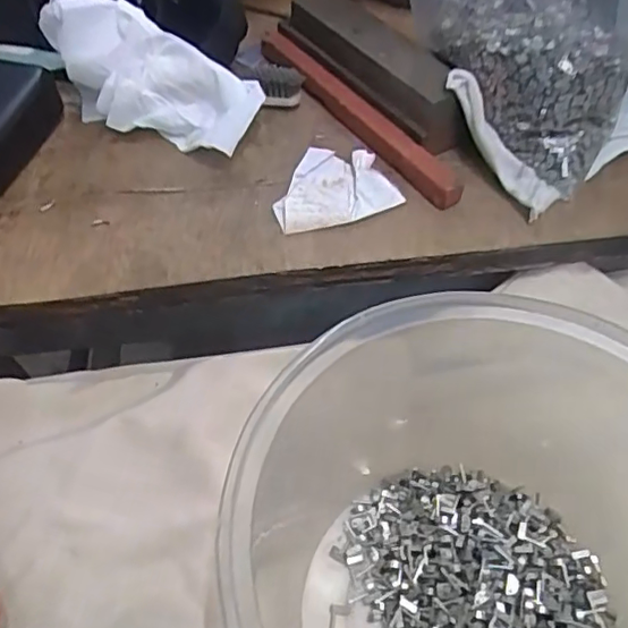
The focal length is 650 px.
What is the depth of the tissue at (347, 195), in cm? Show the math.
Edge pixels: (275, 217), (396, 187)
Physical size ≈ 5.4 cm
Apparent size = √((396 − 275)² + (217 − 187)²) = 125 px
Depth = focal length × physical size / apparent size = 650 × 5.4 / 125 = 28.1 cm
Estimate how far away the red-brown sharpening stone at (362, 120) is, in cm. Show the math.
Edge pixels: (267, 31), (458, 200)
Physical size ≈ 12.2 cm
Apparent size = √((458 − 267)² + (200 − 31)²) = 255 px
Depth = focal length × physical size / apparent size = 650 × 12.2 / 255 = 31.1 cm
